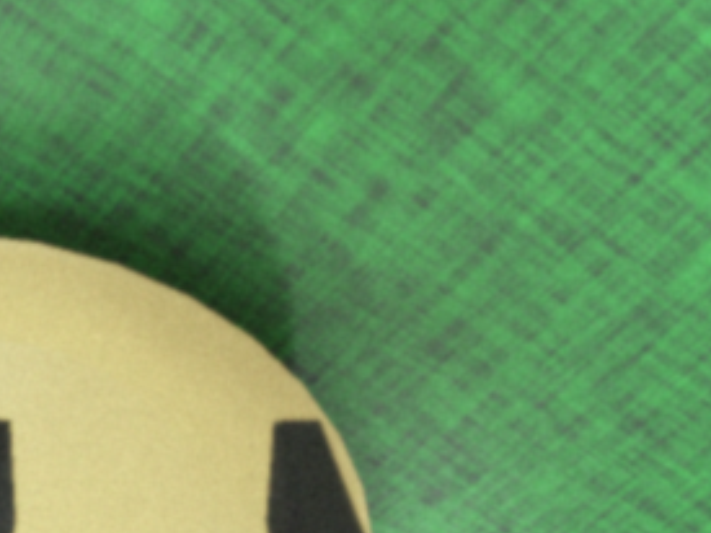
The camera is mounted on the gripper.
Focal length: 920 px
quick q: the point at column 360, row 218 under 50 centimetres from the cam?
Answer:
yes
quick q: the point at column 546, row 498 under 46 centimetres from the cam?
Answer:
yes
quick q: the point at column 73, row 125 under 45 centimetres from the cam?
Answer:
yes
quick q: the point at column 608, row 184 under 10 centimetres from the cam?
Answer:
no
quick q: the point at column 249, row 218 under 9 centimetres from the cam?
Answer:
no
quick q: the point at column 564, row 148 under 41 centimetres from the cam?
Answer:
yes
